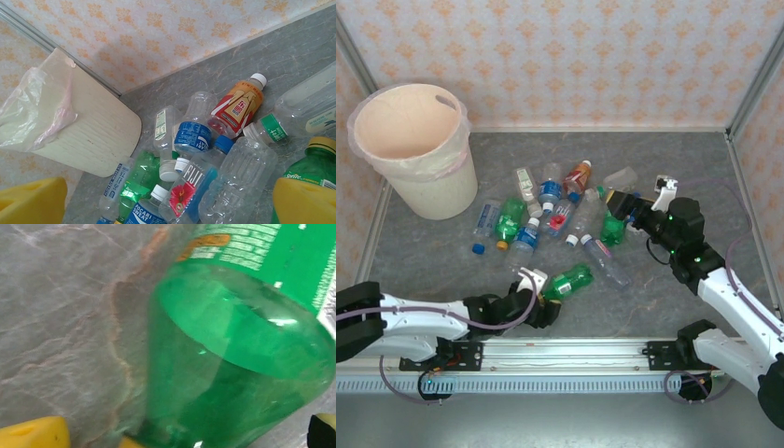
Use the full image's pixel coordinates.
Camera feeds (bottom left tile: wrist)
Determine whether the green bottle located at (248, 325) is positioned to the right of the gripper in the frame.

Yes.

